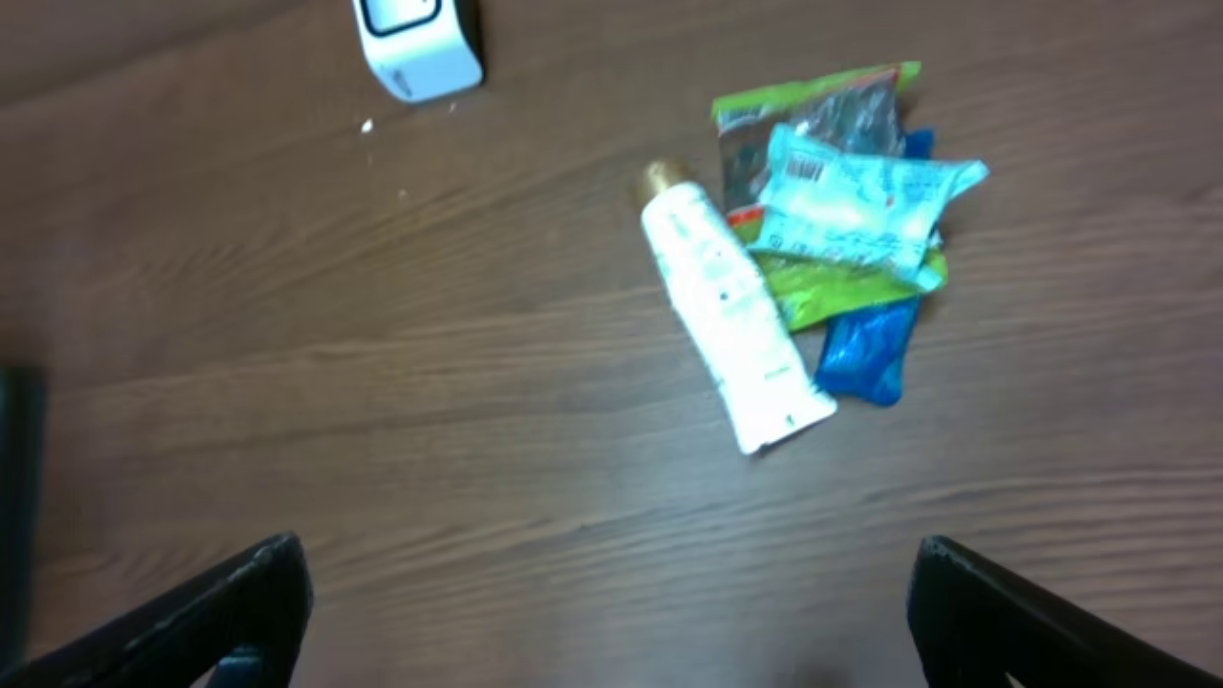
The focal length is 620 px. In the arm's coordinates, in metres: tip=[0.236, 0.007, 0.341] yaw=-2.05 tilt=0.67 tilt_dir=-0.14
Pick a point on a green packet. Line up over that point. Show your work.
Green packet: at (822, 289)
Spot straight below the gripper: (738, 489)
Gap right in the picture ≈ 0.062 m
Gap up in the picture ≈ 0.132 m
Picture right, in the arm's axes = (cos(yaw), sin(yaw)) = (cos(-2.05), sin(-2.05)) = (-0.461, -0.887)
Picture up, in the arm's axes = (-sin(yaw), cos(yaw)) = (0.887, -0.461)
Move = gap right × picture right + gap up × picture up = 0.062 × (-0.461, -0.887) + 0.132 × (0.887, -0.461) = (0.089, -0.116) m
Target = tip + move = (0.236, 0.007) + (0.089, -0.116) = (0.325, -0.109) m
Distance to move = √(0.089² + (-0.116)²) = 0.146 m
Lined up already (within 0.02 m)? 0.146 ≥ 0.02, so no
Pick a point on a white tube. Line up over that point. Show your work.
White tube: at (723, 304)
Spot straight below the gripper: (738, 489)
Gap right in the picture ≈ -0.004 m
Gap up in the picture ≈ 0.123 m
Picture right, in the arm's axes = (cos(yaw), sin(yaw)) = (cos(-2.05), sin(-2.05)) = (-0.461, -0.887)
Picture up, in the arm's axes = (-sin(yaw), cos(yaw)) = (0.887, -0.461)
Move = gap right × picture right + gap up × picture up = -0.004 × (-0.461, -0.887) + 0.123 × (0.887, -0.461) = (0.111, -0.053) m
Target = tip + move = (0.236, 0.007) + (0.111, -0.053) = (0.347, -0.046) m
Distance to move = √(0.111² + (-0.053)²) = 0.123 m
Lined up already (within 0.02 m)? 0.123 ≥ 0.02, so no
